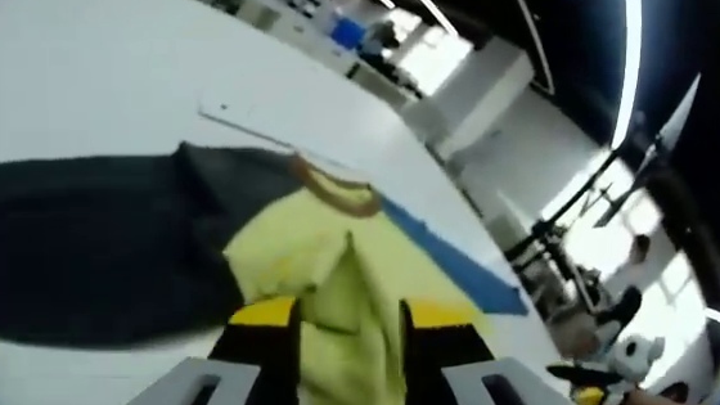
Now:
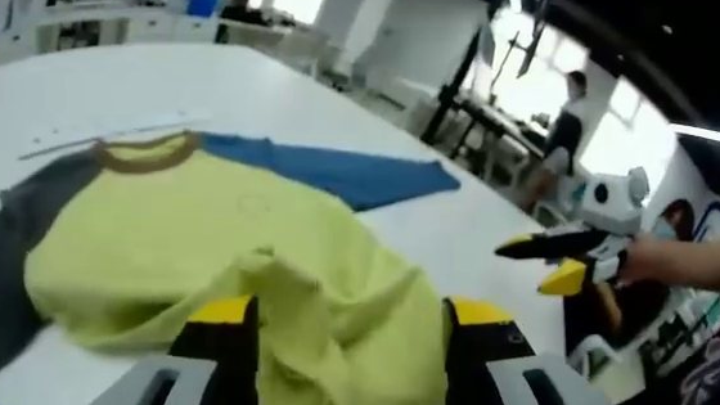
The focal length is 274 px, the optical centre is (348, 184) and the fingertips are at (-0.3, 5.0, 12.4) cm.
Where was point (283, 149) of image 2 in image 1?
[431, 237]
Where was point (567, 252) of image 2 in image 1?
[594, 383]
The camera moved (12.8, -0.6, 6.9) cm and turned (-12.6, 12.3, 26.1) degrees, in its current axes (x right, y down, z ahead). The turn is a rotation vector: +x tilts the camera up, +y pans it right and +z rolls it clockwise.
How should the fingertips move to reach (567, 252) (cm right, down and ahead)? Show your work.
In image 1: (594, 383)
Lens distortion: too large to triangulate
Depth: about 22.0 cm
Right of the camera: about 23.9 cm
Down from the camera: about 7.4 cm
Offset = (right, down, depth) - fingertips = (23.9, 7.4, 22.0) - (-0.3, 5.0, 12.4) = (24.2, 2.4, 9.6) cm
If I closed now, would that point be between the fingertips? no
